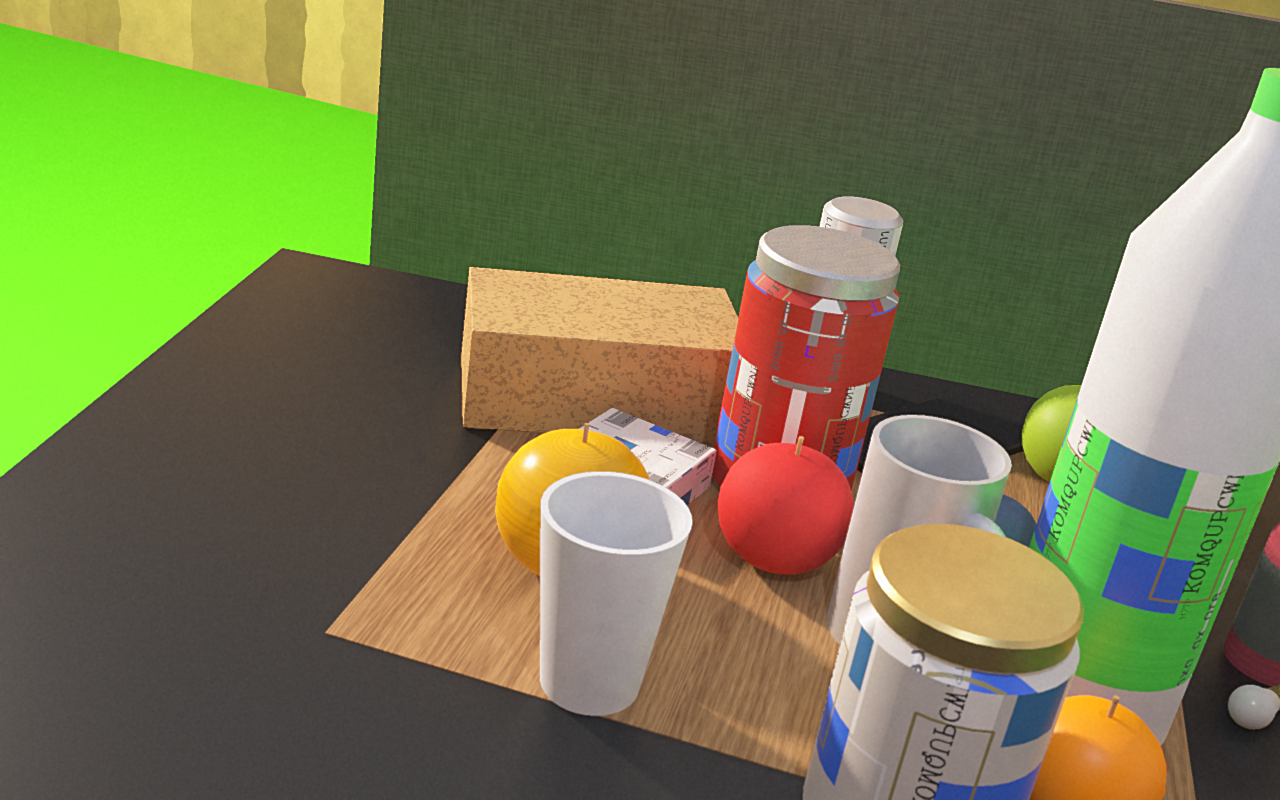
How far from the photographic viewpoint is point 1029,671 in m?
0.49

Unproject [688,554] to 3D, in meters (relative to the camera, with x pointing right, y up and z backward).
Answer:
(0.026, -0.084, -0.737)

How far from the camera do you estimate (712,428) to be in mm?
849

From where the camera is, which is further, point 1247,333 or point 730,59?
point 730,59

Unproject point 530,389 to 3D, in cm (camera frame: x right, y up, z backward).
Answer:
(-6.6, 0.6, -82.0)

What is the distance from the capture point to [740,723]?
2.027ft

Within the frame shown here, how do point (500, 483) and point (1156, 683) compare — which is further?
point (500, 483)

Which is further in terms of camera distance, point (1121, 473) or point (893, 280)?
point (893, 280)

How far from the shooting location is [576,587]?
0.57 metres

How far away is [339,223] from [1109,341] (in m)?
2.57

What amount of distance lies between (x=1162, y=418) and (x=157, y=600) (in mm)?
459

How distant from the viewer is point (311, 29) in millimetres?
3709

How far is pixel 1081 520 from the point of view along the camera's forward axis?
0.60m

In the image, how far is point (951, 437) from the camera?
679 millimetres

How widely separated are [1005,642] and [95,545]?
0.44 metres

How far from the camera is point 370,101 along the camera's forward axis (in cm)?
373.7

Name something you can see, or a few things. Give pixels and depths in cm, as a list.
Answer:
- jar (808, 346): 73.1 cm

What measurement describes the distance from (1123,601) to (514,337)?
37.6 centimetres
